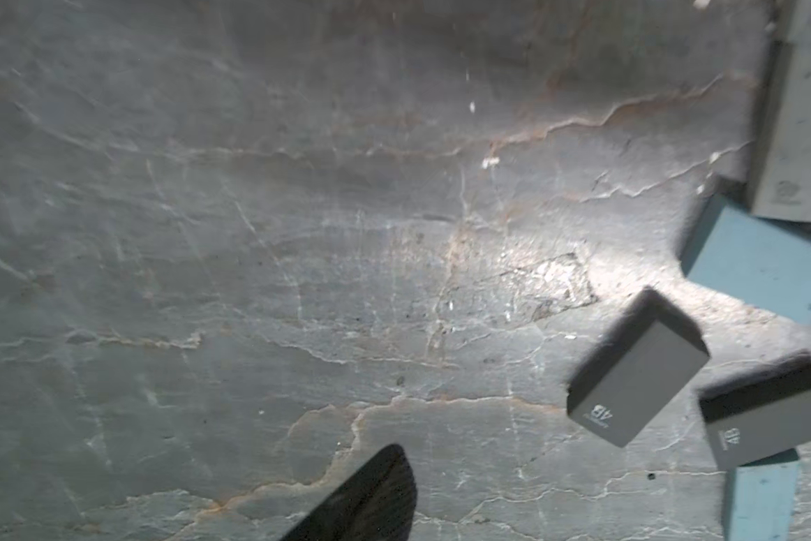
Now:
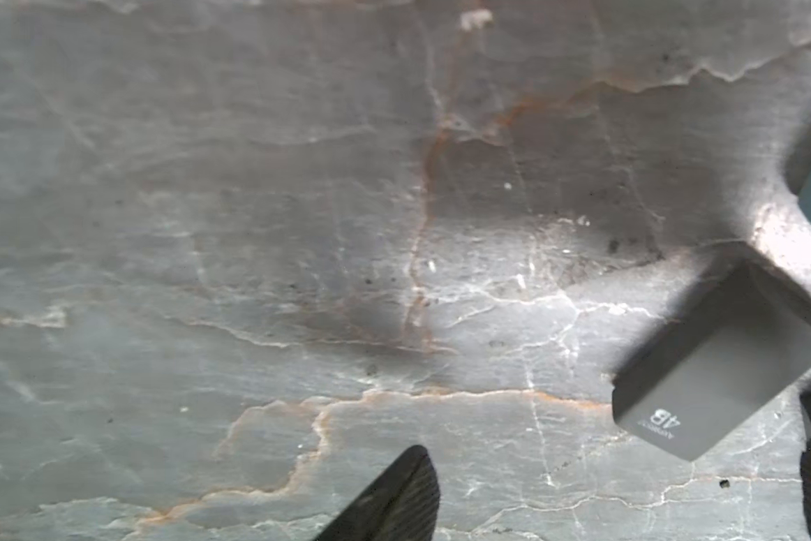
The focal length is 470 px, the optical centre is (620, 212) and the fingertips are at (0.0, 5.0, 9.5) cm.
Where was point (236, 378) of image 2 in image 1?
[305, 387]
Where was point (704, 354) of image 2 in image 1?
[626, 364]
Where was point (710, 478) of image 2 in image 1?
[640, 472]
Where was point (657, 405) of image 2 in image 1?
[595, 402]
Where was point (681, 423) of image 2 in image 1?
[613, 415]
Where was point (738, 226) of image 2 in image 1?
[645, 280]
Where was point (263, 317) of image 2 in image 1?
[333, 341]
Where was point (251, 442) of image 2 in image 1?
[303, 440]
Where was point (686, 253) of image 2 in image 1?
[614, 298]
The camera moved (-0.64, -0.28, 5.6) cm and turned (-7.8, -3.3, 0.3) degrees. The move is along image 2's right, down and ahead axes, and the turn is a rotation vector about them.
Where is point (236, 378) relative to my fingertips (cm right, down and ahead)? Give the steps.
Same point in image 1: (305, 387)
Lens distortion: small
Without the rotation = (305, 387) rotated by (7.8, 3.3, -0.3) degrees = (355, 314)
Parallax in x = 355 - 236 = 119 px
Pixels from centre = 355 - 620 = -265 px
Depth = (focal length × move right - pixels from centre × move ahead) / parallax = (470 × (-0.64) - (-265) × 5.6) / 119 = (-300.8 - (-1484)) / 119 = 1183.2 / 119 = 9.9 cm
Right of the camera ≈ -8.1 cm
Down from the camera ≈ 3.3 cm
Offset = (right, down, depth) - fingertips = (-8.1, 3.3, 9.9) - (0.0, 5.0, 9.5) = (-8.1, -1.7, 0.4) cm
Is that point where the fingertips would close? no
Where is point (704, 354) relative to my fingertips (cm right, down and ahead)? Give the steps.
Same point in image 1: (626, 364)
Lens distortion: small, but non-square pixels can throw off triangulation
Estimated depth ≈ 9.3 cm
Right of the camera ≈ 1.7 cm
Down from the camera ≈ 2.6 cm
Offset = (right, down, depth) - fingertips = (1.7, 2.6, 9.3) - (0.0, 5.0, 9.5) = (1.7, -2.4, -0.2) cm
Is that point where the fingertips would close? no
